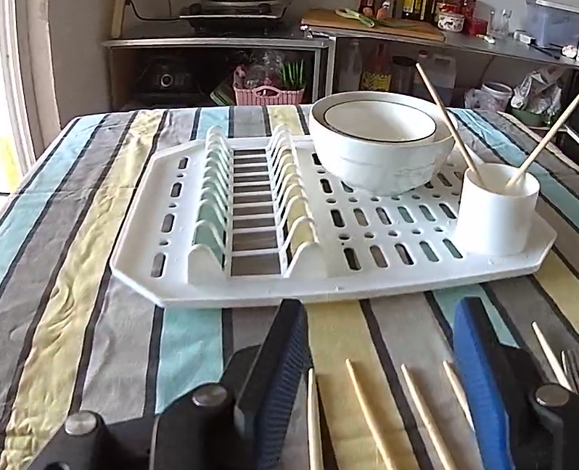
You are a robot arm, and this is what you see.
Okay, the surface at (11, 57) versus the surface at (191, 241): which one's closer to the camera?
The surface at (191, 241).
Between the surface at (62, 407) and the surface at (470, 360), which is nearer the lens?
The surface at (470, 360).
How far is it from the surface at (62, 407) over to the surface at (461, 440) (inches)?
9.7 inches.
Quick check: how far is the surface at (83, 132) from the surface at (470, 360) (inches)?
25.2 inches.
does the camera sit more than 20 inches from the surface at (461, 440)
No.
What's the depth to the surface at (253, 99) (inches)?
53.2 inches.
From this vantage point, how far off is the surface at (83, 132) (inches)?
23.7 inches.
